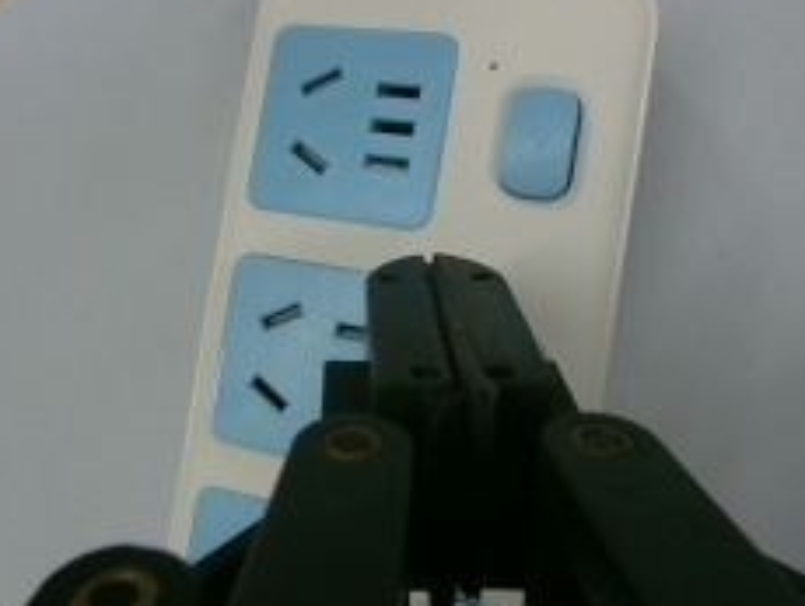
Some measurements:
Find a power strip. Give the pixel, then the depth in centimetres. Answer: 617,250, 12.0 centimeters
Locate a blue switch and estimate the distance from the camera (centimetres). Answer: 537,141, 12.4 centimeters
